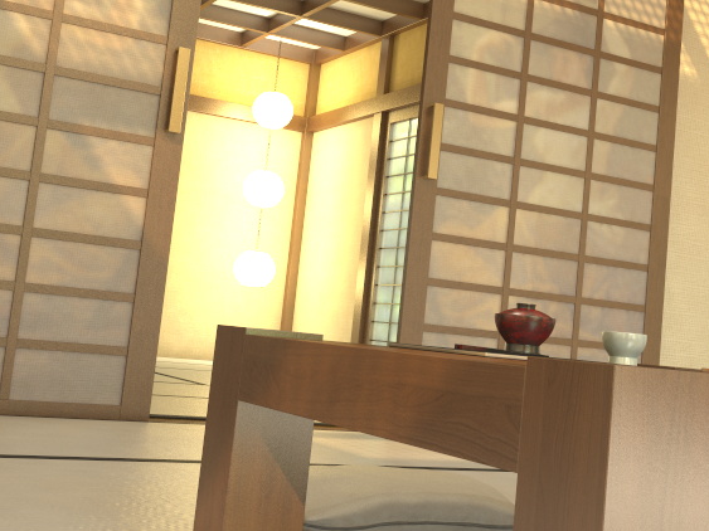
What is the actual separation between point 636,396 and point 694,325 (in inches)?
173

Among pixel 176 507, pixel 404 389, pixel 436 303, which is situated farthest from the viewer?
pixel 436 303

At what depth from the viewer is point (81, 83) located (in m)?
3.80

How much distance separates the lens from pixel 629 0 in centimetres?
487

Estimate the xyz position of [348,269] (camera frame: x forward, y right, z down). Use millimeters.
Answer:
(9648, -49, 35)

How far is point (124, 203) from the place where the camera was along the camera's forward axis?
387cm

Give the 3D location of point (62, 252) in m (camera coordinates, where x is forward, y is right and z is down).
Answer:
(3.77, -0.96, -0.05)

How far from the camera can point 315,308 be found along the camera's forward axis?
10.2 meters

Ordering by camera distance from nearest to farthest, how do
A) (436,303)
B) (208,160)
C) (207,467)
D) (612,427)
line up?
(612,427), (207,467), (436,303), (208,160)

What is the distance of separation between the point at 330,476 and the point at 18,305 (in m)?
1.88

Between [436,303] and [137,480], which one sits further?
[436,303]

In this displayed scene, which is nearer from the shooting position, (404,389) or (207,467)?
(404,389)

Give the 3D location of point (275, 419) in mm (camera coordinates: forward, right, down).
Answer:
(1744, -120, 235)

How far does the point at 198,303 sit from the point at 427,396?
9164 mm

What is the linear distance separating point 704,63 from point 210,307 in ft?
19.9

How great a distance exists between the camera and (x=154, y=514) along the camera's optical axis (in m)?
2.08

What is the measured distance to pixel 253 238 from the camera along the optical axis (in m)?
10.5

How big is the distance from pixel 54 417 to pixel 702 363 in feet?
9.70

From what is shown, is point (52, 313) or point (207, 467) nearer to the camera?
point (207, 467)

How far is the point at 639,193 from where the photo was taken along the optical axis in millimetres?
4876

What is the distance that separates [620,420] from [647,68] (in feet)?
13.9

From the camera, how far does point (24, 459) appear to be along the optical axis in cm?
265

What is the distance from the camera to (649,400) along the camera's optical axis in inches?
37.8
